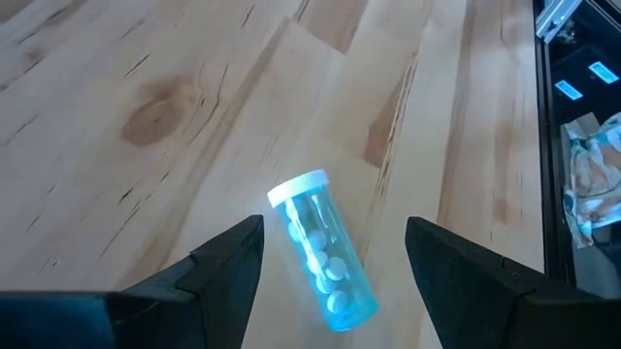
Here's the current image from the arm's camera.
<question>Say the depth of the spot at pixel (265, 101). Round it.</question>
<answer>0.16 m</answer>
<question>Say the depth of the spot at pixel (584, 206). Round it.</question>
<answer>1.86 m</answer>
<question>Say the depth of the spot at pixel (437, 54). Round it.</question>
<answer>0.24 m</answer>
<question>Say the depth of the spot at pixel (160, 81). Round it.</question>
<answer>0.14 m</answer>
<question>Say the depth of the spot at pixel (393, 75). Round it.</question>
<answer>0.21 m</answer>
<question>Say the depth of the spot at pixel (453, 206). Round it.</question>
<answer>0.19 m</answer>
